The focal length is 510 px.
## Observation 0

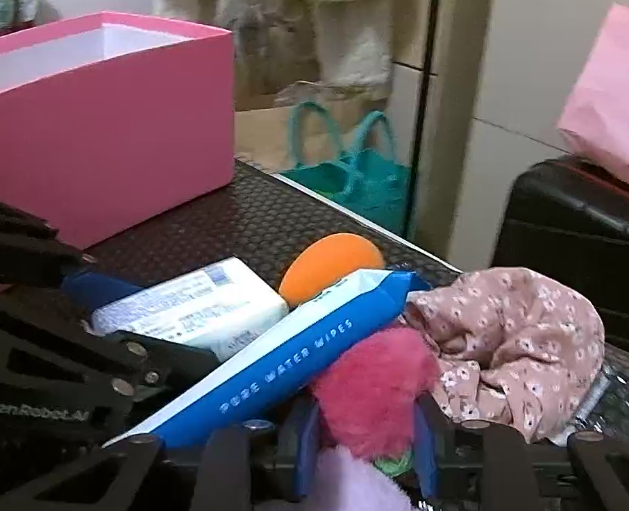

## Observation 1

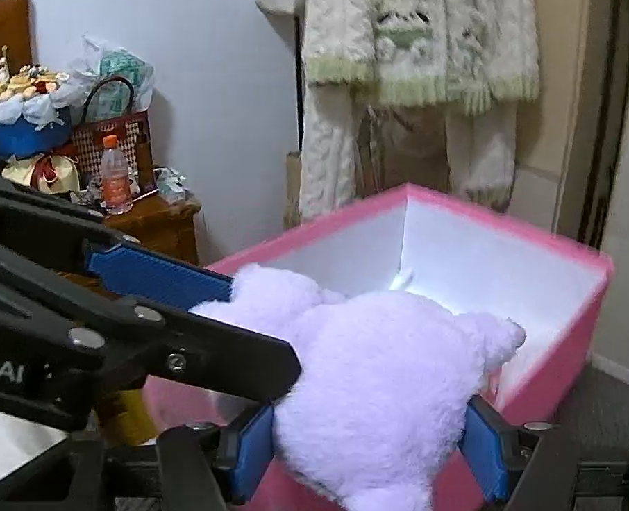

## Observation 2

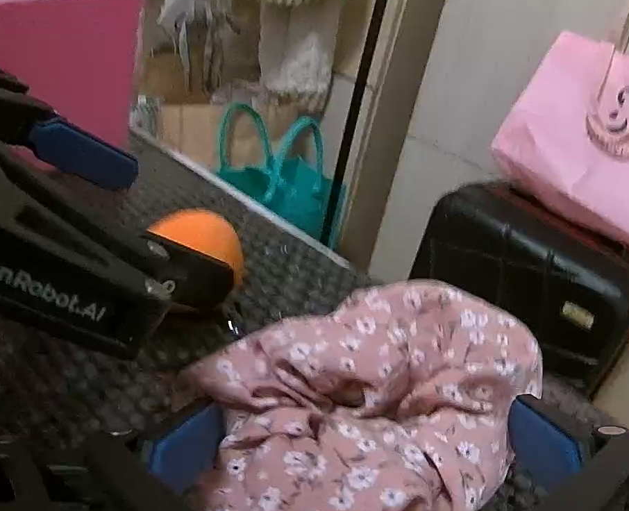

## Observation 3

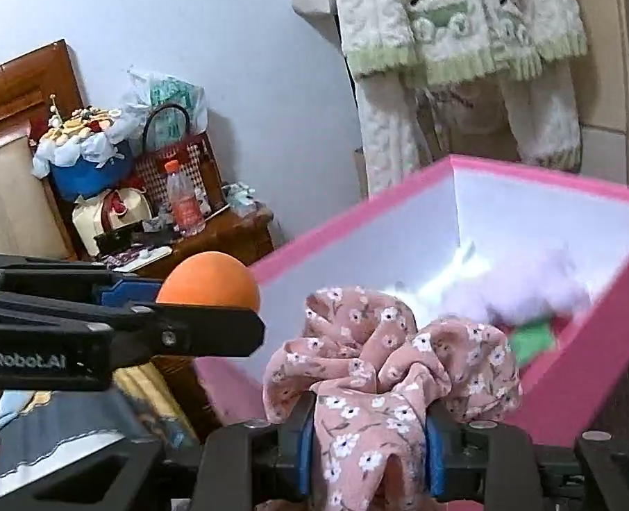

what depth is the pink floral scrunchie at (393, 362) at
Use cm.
The estimated depth of the pink floral scrunchie at (393, 362) from the camera is 13 cm.
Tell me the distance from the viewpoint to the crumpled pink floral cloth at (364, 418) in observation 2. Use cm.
The range from the camera to the crumpled pink floral cloth at (364, 418) in observation 2 is 12 cm.
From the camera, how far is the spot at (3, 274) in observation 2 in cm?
The spot at (3, 274) in observation 2 has a depth from the camera of 9 cm.
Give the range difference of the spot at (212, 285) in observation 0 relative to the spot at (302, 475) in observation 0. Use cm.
The spot at (212, 285) in observation 0 is farther from the camera than the spot at (302, 475) in observation 0 by 14 cm.
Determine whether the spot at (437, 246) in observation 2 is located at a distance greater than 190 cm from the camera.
No
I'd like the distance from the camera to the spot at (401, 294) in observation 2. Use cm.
From where the picture was taken, the spot at (401, 294) in observation 2 is about 16 cm away.
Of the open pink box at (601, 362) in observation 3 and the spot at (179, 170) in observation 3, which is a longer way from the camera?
Ranking the open pink box at (601, 362) in observation 3 and the spot at (179, 170) in observation 3 by depth, the farther comes out as the spot at (179, 170) in observation 3.
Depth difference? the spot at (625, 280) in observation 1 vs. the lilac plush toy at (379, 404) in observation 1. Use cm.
Relative to the camera, the spot at (625, 280) in observation 1 is deeper than the lilac plush toy at (379, 404) in observation 1 by 89 cm.
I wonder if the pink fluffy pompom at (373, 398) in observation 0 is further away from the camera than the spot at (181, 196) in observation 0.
No
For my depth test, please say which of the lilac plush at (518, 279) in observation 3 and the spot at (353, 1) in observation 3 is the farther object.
Of the pair the lilac plush at (518, 279) in observation 3 and the spot at (353, 1) in observation 3, the one farther out is the spot at (353, 1) in observation 3.
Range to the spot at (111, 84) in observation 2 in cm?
The z-distance from the camera to the spot at (111, 84) in observation 2 is 30 cm.
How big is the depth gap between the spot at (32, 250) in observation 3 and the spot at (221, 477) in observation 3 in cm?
How much farther the spot at (32, 250) in observation 3 is than the spot at (221, 477) in observation 3 from the camera: 108 cm.
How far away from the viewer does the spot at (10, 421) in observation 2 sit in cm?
Relative to the camera, the spot at (10, 421) in observation 2 sits at a depth of 15 cm.
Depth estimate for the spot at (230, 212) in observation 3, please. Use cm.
Along the camera's viewing axis, the spot at (230, 212) in observation 3 is 123 cm out.
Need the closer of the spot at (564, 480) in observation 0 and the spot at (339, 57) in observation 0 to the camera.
The spot at (564, 480) in observation 0 and the spot at (339, 57) in observation 0 differ in depth, and the closer of them is the spot at (564, 480) in observation 0.
